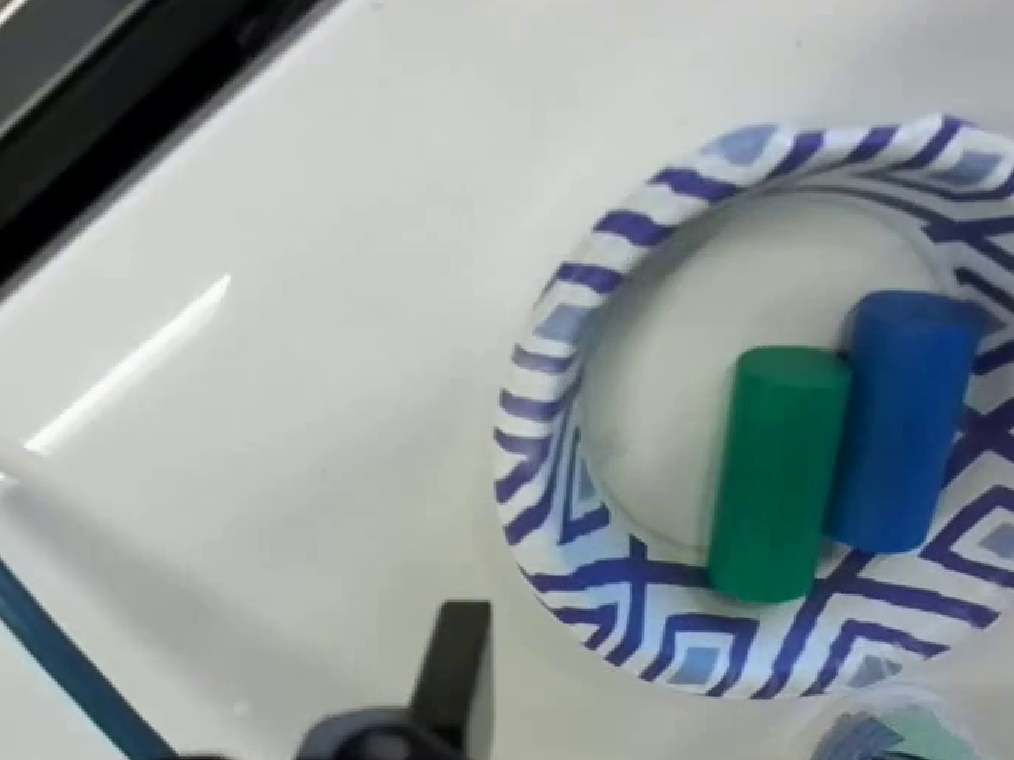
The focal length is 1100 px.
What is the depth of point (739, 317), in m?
0.269
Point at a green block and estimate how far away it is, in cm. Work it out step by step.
Location: (790, 377)
Opposite edges: (757, 602), (797, 347)
Span in the image = √((797 - 757)² + (602 - 347)²) = 258 px
Actual span ≈ 6.7 cm
Distance from the camera = focal length · actual span / span in the image = 1100 · 6.7 / 258 = 28.6 cm
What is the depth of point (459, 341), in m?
0.262
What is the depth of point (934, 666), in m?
0.346
